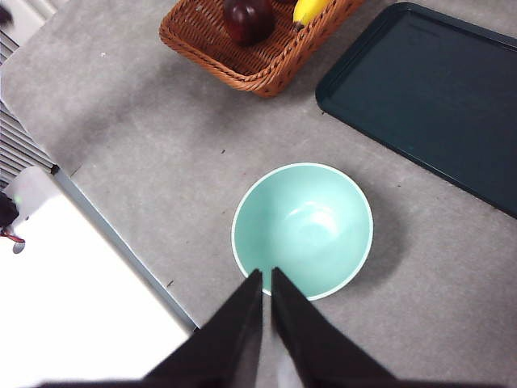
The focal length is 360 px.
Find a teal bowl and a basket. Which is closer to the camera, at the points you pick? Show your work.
Teal bowl: at (304, 221), depth ≈ 35.8 cm
Basket: at (257, 62), depth ≈ 45.2 cm
Depths: 35.8 < 45.2
Closer: teal bowl
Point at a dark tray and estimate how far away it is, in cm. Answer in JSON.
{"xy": [424, 82], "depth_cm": 37.8}
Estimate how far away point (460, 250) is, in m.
0.309
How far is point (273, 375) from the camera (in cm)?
31.6
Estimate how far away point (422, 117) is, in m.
0.364
